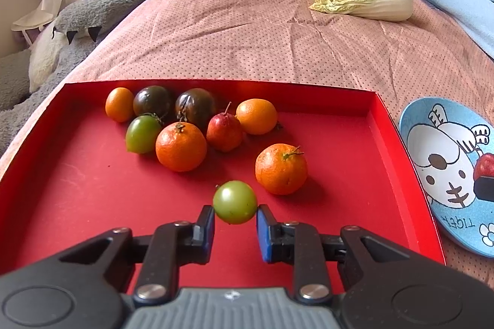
### I need the width of the big orange @ (180, 142). (in centimeters) Answer in JSON.
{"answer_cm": 3.9}

### Could you check which is nearer to the camera, the big orange @ (180, 142) or the grey plush @ (3, 85)? Answer in JSON.
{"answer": "big orange"}

